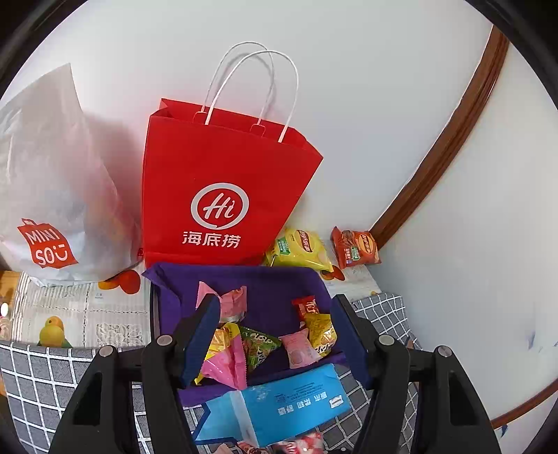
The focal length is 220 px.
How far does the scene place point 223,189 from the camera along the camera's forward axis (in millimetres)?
274

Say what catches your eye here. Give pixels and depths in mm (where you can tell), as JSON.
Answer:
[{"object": "purple fabric bin", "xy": [271, 283], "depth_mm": 424}, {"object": "red paper bag", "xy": [223, 195], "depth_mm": 282}, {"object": "orange packet", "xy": [356, 246], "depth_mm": 606}, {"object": "yellow packet", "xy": [300, 249], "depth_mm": 487}, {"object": "white MINISO plastic bag", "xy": [49, 195]}]

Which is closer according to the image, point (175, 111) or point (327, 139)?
point (175, 111)

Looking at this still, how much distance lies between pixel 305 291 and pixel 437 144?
58.3cm

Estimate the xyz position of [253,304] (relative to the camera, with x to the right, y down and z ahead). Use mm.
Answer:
(-39, 113, 378)

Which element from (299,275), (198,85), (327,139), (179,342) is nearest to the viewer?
(179,342)

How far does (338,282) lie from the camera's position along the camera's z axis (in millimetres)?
530

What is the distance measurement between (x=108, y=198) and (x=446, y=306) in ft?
2.706

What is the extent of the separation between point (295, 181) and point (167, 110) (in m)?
0.209

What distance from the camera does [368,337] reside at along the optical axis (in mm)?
76

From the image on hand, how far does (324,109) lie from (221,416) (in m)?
0.517

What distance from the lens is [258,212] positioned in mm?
324

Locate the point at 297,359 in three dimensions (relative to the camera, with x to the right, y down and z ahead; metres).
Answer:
(0.035, 0.183, 0.299)

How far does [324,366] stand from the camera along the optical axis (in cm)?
28.0

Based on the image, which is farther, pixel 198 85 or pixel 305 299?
pixel 305 299

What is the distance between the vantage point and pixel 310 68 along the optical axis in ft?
0.836

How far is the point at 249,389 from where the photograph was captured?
0.219 m

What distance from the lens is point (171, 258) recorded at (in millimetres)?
332
